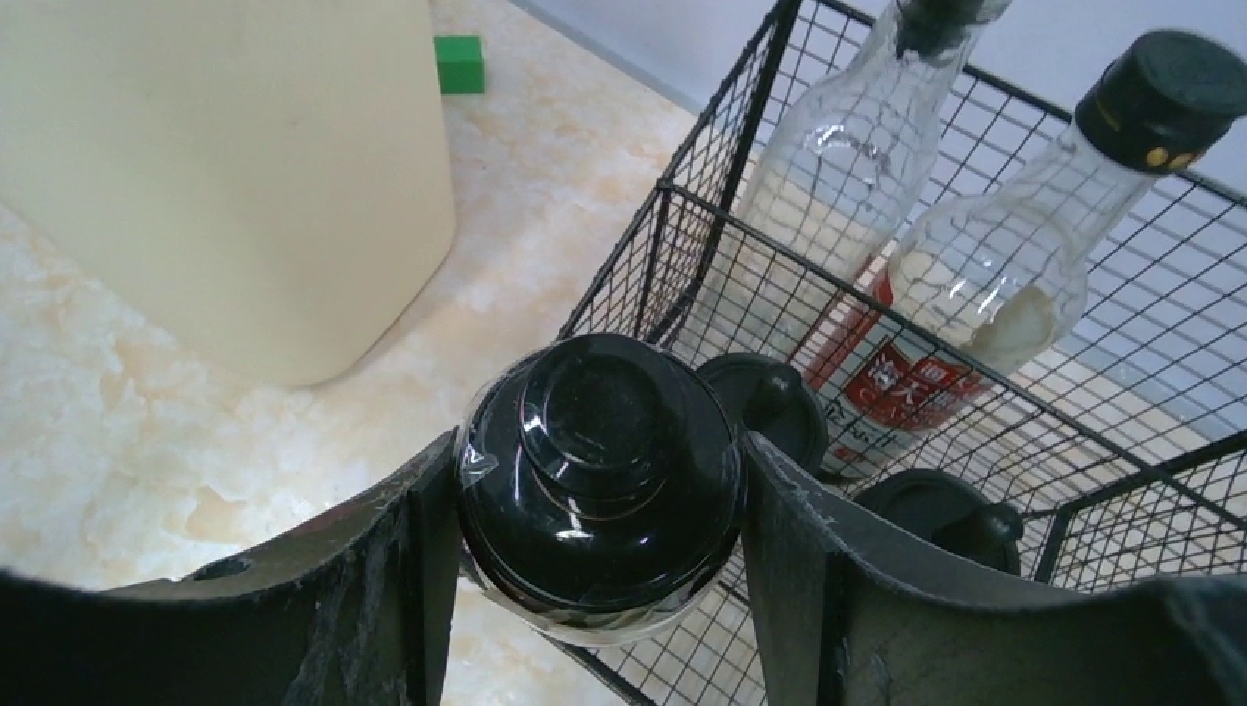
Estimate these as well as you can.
Question: Reading the scene left to right like a line of text, which comes first, the black-lidded jar located at column 599, row 452 or the bottle located at column 980, row 278?
Answer: the black-lidded jar

Question: Which way should the wrist shift in the image, right or left, to go from hovering above the black cap located at column 1162, row 106 to hovering above the black-lidded jar located at column 599, row 452?
Answer: left

Question: If this photo were flipped upside down, would the bottle located at column 980, row 278 appear below the black cap located at column 1162, row 106?
Answer: no

Question: Taking the top-left corner as the origin, which would have the minimum y pixel coordinate, the bottle located at column 980, row 278 or the black cap located at column 1162, row 106?
Answer: the black cap

Question: If the bottle located at column 980, row 278 and the black-lidded jar located at column 599, row 452 were slid sideways until both sat on one line of sight from the camera, which would block the view of the other, the black-lidded jar located at column 599, row 452 or the bottle located at column 980, row 278?
Answer: the black-lidded jar

